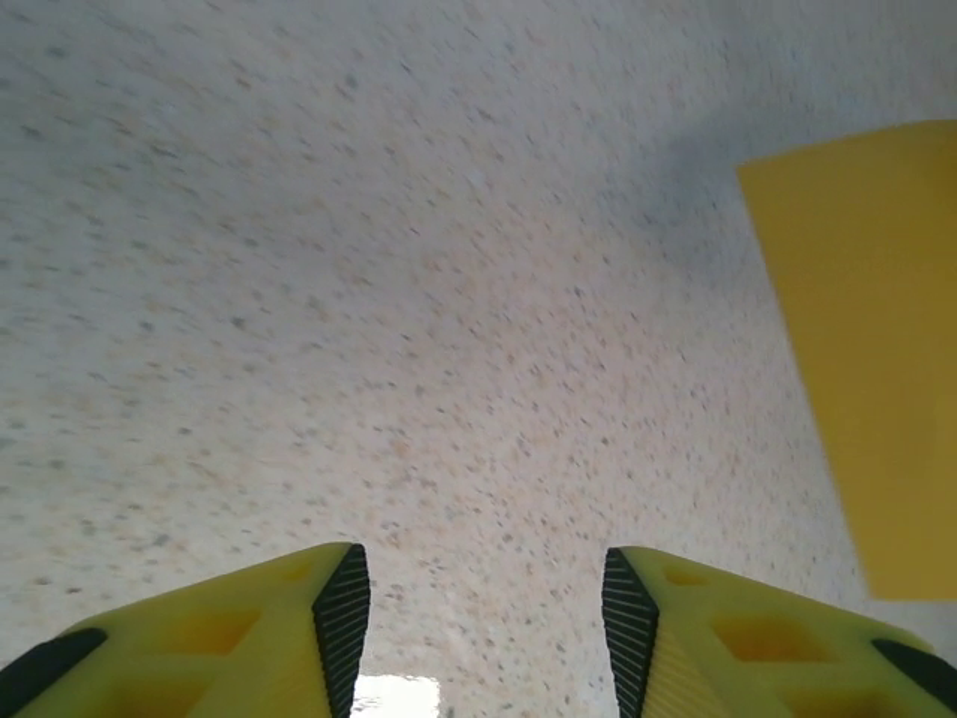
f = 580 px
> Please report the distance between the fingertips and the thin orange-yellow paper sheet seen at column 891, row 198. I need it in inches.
8.1
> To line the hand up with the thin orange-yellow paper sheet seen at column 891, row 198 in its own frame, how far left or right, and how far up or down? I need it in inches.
right 5.6, up 1.2
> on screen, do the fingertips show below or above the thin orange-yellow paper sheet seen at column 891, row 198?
below
